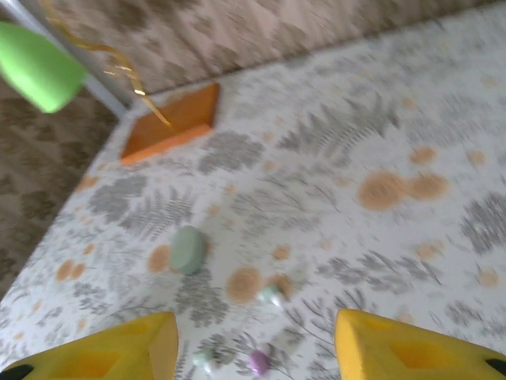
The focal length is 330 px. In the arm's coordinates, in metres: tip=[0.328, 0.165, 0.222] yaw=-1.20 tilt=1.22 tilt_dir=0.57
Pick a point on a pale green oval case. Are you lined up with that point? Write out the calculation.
Pale green oval case: at (187, 249)
Going straight down, the gripper lands: below the image
Gap right in the image ≈ -0.180 m
Gap up in the image ≈ 0.183 m
Image right, in the arm's axes = (cos(yaw), sin(yaw)) = (cos(-1.20), sin(-1.20)) = (0.362, -0.932)
Image up, in the arm's axes = (-sin(yaw), cos(yaw)) = (0.932, 0.362)
Move = gap right × image right + gap up × image up = -0.180 × (0.362, -0.932) + 0.183 × (0.932, 0.362) = (0.105, 0.234) m
New position = tip + move = (0.328, 0.165) + (0.105, 0.234) = (0.433, 0.399) m
Distance to move = √(0.105² + 0.234²) = 0.256 m
Lined up (within 0.02 m)? 0.256 ≥ 0.02, so no
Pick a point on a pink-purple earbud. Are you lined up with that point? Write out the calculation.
Pink-purple earbud: at (259, 362)
Going straight down, the gripper lands: below the image
Gap right in the image ≈ -0.097 m
Gap up in the image ≈ 0.049 m
Image right, in the arm's axes = (cos(yaw), sin(yaw)) = (cos(-1.20), sin(-1.20)) = (0.362, -0.932)
Image up, in the arm's axes = (-sin(yaw), cos(yaw)) = (0.932, 0.362)
Move = gap right × image right + gap up × image up = -0.097 × (0.362, -0.932) + 0.049 × (0.932, 0.362) = (0.011, 0.108) m
New position = tip + move = (0.328, 0.165) + (0.011, 0.108) = (0.339, 0.273) m
Distance to move = √(0.011² + 0.108²) = 0.109 m
Lined up (within 0.02 m)? 0.109 ≥ 0.02, so no
